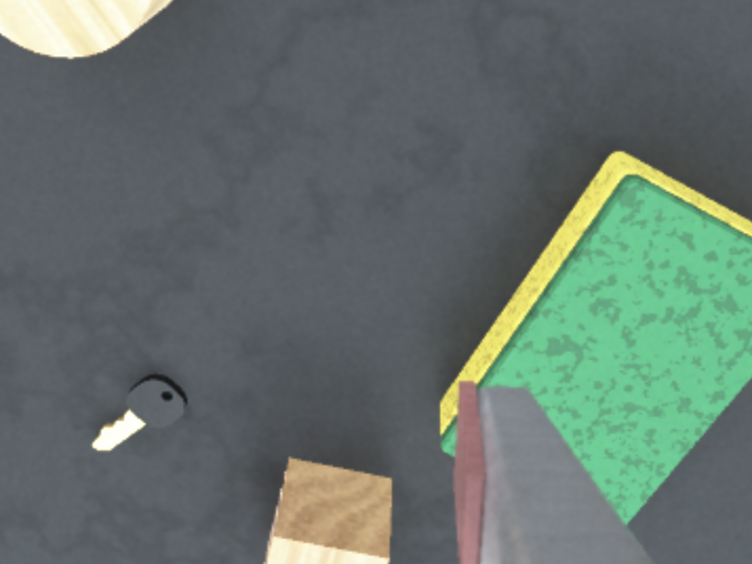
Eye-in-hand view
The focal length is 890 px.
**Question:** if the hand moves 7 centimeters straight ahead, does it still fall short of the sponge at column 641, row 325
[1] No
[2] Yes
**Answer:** 2

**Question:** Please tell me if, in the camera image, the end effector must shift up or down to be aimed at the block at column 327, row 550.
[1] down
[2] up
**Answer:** 1

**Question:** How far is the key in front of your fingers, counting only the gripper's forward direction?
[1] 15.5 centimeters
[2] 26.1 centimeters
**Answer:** 1

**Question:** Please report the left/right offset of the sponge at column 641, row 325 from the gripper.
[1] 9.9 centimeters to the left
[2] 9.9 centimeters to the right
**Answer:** 2

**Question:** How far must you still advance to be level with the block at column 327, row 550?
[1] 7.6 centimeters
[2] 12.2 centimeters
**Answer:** 2

